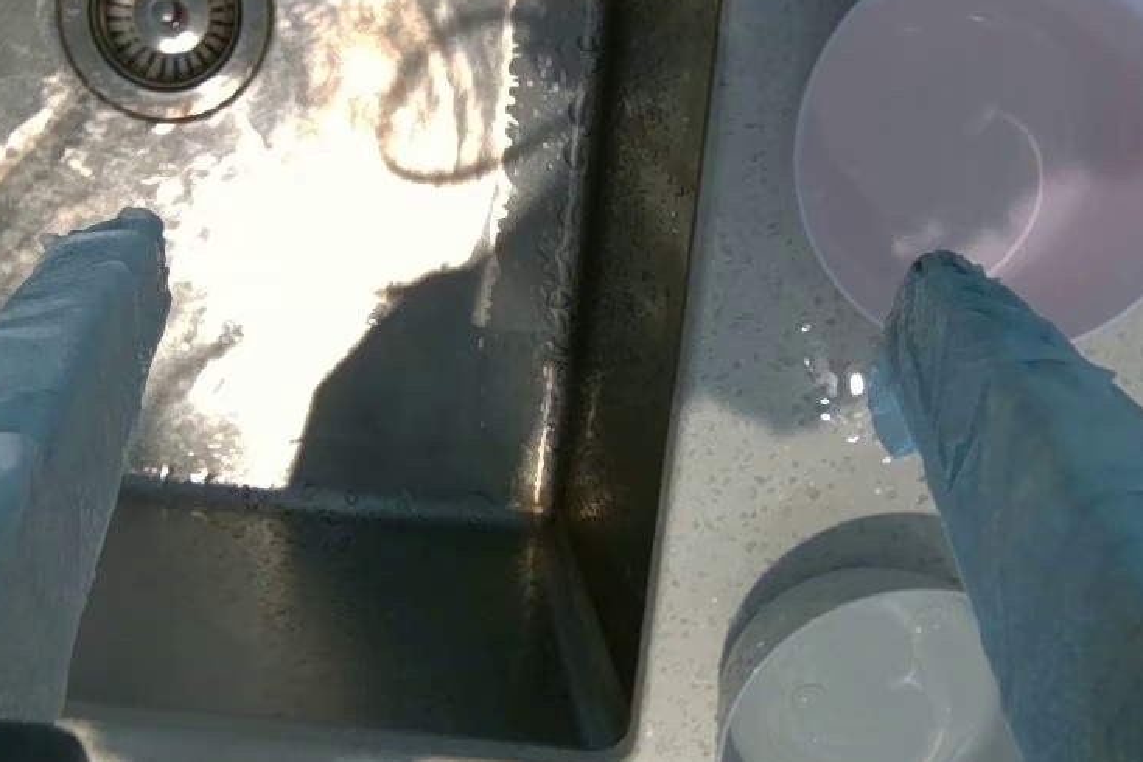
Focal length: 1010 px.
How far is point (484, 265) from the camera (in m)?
0.552
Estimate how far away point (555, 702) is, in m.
0.403
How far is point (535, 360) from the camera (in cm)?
55.6
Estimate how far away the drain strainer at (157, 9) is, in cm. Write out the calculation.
Real span ≈ 11.5 cm
Edges: (58, 9), (268, 9)
Apparent span = 268 - 58 = 210 px
Depth = focal length × real span / apparent span = 1010 × 11.5 / 210 = 55.3 cm
